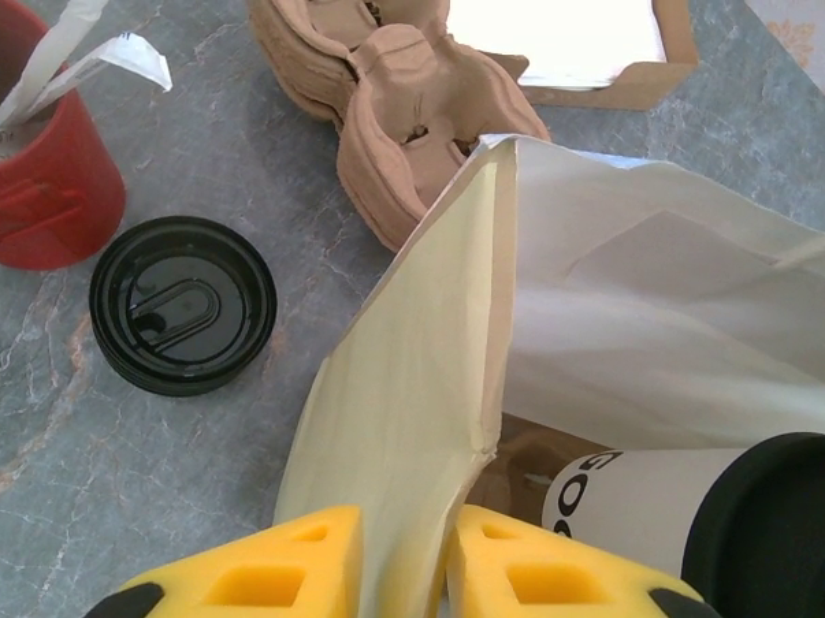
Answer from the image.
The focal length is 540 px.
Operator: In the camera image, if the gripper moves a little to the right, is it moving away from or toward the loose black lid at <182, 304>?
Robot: Away from
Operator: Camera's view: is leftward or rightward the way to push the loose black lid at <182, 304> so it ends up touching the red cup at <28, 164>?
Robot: Leftward
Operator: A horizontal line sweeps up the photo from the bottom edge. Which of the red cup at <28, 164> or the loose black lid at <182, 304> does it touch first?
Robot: The loose black lid
